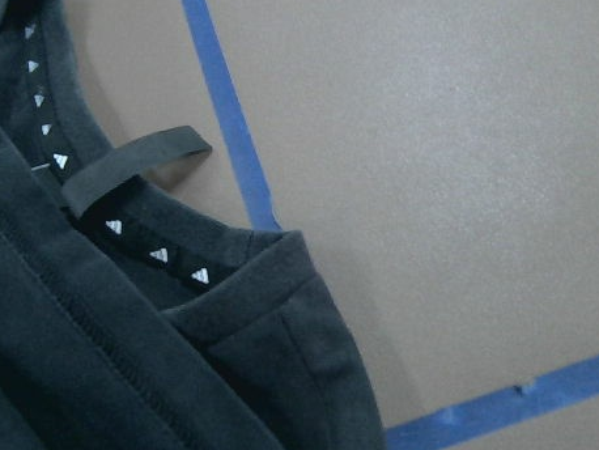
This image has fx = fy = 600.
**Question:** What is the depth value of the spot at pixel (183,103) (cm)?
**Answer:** 23.9 cm

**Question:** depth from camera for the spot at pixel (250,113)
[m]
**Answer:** 0.231 m

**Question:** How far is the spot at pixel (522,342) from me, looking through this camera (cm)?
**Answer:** 17.1 cm

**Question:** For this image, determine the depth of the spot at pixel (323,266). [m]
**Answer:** 0.195 m

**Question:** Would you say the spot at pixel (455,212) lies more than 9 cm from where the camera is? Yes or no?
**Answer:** yes

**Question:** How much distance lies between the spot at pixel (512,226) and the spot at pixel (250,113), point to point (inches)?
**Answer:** 4.1 in

